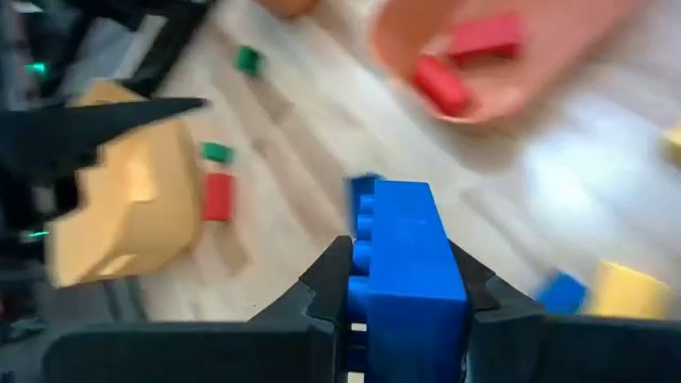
To fit around the red block at 218,187, the fingers should spread 1.5 in.
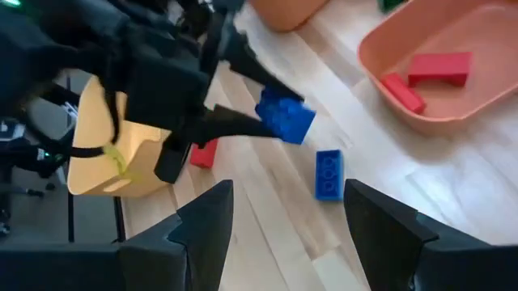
To fit around the blue block at 329,158, the fingers should spread 1.4 in.
